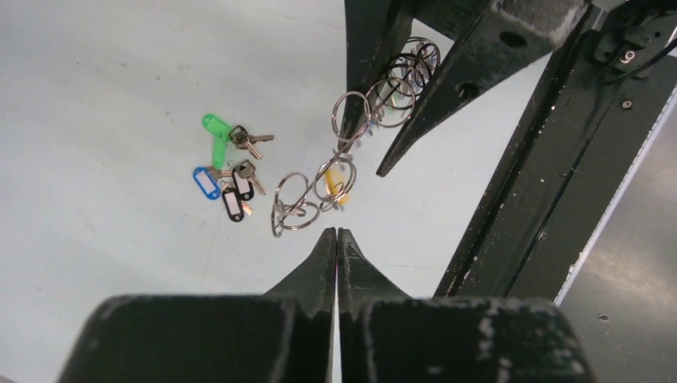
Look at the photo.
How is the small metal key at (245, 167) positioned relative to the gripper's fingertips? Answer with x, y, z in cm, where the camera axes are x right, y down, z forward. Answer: -12.6, -5.1, 31.1
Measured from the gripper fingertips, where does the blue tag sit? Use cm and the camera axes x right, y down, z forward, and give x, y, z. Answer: -18.6, -3.7, 31.6
